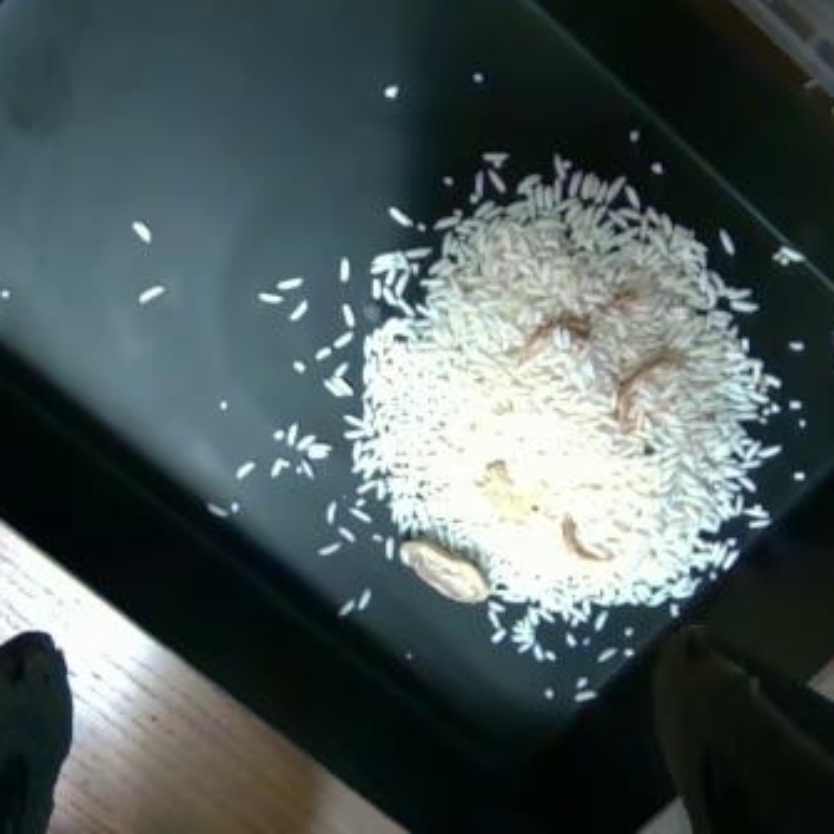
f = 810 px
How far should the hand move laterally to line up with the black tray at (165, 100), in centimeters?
4.9 centimeters to the left
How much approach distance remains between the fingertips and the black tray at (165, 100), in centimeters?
14.8 centimeters
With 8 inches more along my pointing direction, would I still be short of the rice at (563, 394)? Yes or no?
no
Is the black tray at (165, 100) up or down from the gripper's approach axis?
up
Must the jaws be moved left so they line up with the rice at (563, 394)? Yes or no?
no
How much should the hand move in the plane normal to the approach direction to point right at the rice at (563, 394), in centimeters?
5.5 centimeters to the right, then 2.3 centimeters down
